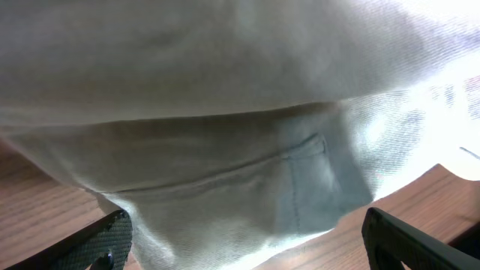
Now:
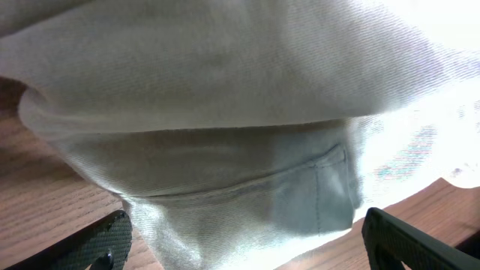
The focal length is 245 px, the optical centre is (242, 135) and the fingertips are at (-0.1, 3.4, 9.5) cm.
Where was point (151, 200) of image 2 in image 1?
[120, 195]
